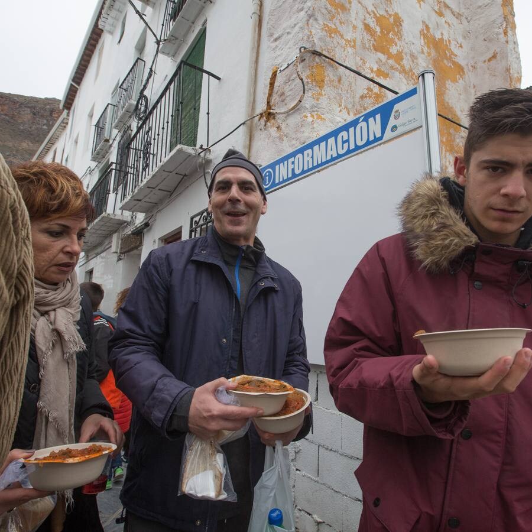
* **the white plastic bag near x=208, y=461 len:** 25.4 cm.
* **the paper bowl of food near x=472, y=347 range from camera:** 74.8 cm.
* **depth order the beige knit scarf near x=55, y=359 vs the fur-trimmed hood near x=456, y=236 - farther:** The beige knit scarf.
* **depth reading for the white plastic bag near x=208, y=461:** 104.0 cm.
